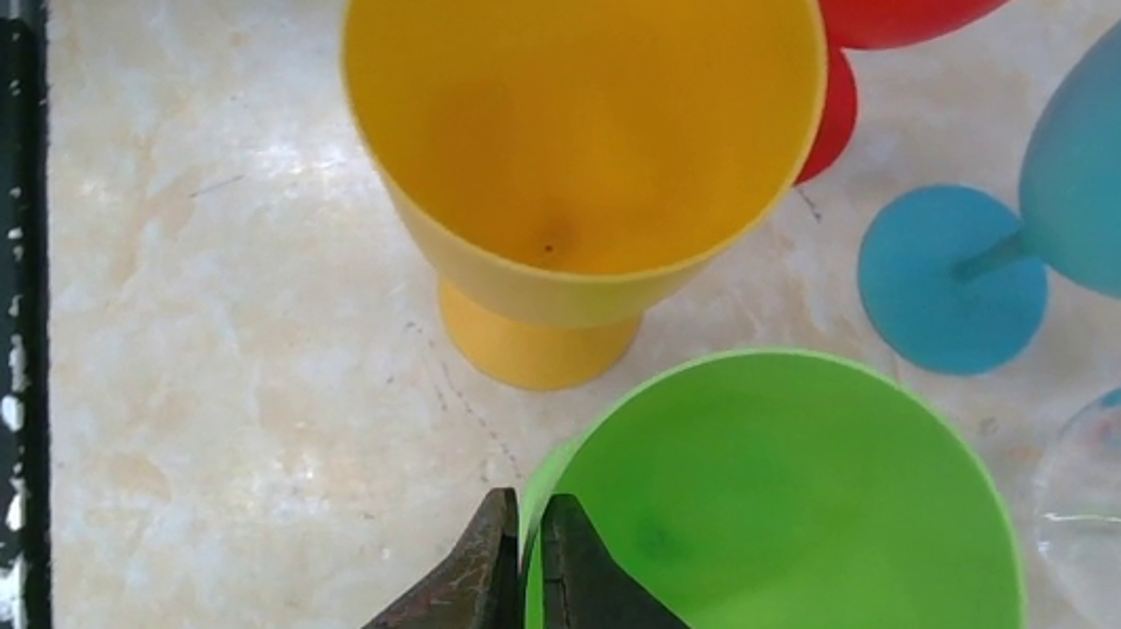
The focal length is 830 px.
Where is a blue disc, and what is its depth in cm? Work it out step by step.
Position in the image: (953, 326)
Edge pixels: (903, 195), (996, 365)
Size in the image = √((996 − 903)² + (365 − 195)²) = 194 px
Physical size ≈ 7.3 cm
Depth = focal length × physical size ÷ size in the image = 830 × 7.3 ÷ 194 = 31.2 cm
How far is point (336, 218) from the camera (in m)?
0.300
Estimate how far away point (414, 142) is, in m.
0.173
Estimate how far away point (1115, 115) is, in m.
0.175
